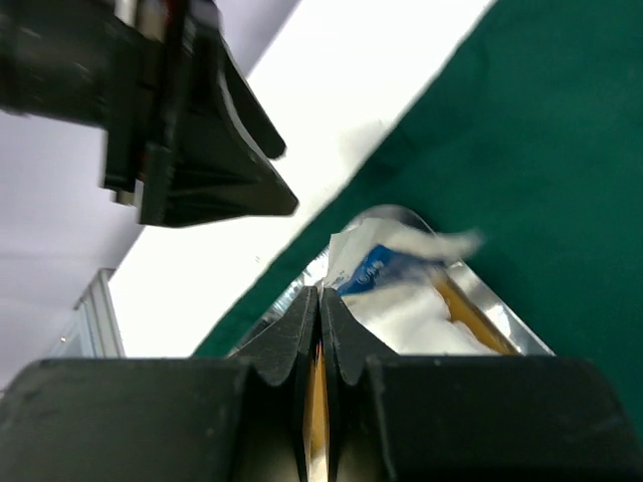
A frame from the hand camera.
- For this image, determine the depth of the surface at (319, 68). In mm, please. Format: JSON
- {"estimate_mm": 377}
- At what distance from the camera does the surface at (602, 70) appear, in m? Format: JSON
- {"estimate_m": 0.222}
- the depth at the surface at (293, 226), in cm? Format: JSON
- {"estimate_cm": 35.1}
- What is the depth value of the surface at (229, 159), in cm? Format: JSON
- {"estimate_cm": 19.1}
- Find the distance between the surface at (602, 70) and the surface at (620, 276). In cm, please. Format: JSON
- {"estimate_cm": 11.7}
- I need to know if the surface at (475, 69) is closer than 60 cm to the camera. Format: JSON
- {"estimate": true}
